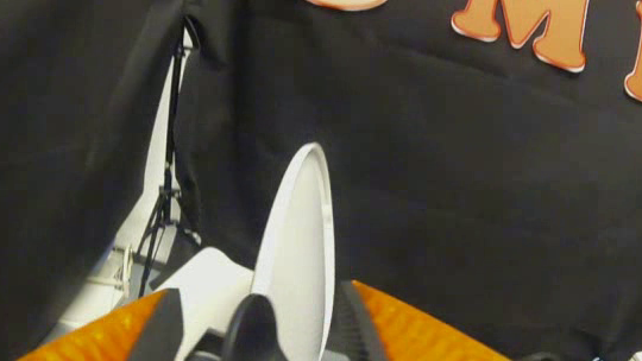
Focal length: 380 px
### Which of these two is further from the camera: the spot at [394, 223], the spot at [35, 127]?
That would be the spot at [394, 223].

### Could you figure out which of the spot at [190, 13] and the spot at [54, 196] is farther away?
The spot at [190, 13] is the farther one.

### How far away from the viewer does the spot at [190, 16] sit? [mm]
It's 935 mm away.

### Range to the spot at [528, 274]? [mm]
Depth: 1005 mm.

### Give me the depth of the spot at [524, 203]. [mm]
I'd say 933 mm.

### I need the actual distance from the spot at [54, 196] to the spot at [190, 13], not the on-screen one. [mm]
That's roughly 679 mm.

